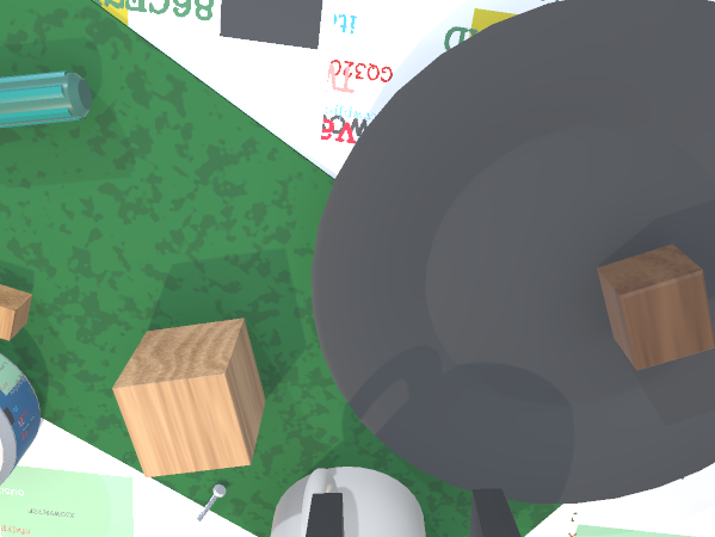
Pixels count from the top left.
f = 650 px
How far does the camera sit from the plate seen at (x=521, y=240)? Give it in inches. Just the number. 11.9
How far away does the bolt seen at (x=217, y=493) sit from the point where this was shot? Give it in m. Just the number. 0.361
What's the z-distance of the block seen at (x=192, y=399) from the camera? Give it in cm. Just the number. 28.3
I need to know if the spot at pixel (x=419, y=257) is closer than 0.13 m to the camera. no
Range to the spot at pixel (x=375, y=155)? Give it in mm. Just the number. 272
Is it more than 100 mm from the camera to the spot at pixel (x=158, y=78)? yes
